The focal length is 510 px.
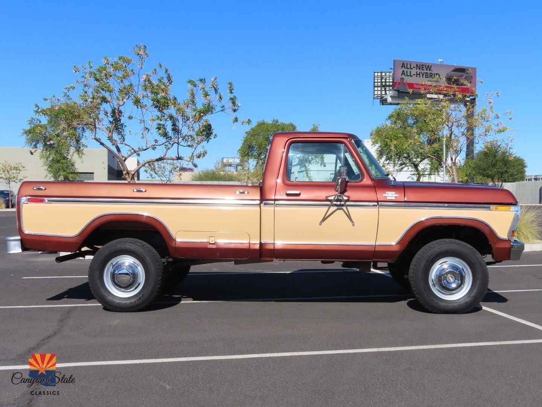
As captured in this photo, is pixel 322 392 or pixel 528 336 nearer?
pixel 322 392

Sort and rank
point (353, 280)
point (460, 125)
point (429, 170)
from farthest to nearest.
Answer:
1. point (429, 170)
2. point (460, 125)
3. point (353, 280)

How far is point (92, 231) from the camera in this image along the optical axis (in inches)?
255

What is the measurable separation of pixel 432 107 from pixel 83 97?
42.2 feet

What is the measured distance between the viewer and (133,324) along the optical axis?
5992 mm

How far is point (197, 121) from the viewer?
659 inches

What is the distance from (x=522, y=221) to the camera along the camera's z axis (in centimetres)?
1415

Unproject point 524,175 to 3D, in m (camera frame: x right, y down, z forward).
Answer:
(30.54, -3.33, 61.69)

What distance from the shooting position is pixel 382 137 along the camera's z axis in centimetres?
4547

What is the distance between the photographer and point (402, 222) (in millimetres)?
6387

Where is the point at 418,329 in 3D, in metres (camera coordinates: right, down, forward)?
(1.67, 1.43, 5.82)

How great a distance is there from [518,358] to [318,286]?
12.8ft

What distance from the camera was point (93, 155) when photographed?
185ft

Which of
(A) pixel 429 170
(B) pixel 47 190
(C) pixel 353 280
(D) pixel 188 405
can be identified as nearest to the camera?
(D) pixel 188 405

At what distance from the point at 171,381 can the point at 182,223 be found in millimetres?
2535

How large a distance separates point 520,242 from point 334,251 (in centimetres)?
238

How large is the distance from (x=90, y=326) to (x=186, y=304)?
59.3 inches

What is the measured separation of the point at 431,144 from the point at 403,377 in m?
20.8

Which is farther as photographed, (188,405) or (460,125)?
(460,125)

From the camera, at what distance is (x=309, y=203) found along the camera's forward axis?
637 centimetres

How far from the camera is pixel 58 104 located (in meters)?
16.5

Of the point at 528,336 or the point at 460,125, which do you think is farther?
the point at 460,125

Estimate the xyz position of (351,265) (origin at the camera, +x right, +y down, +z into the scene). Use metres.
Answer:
(1.09, 0.83, 6.89)
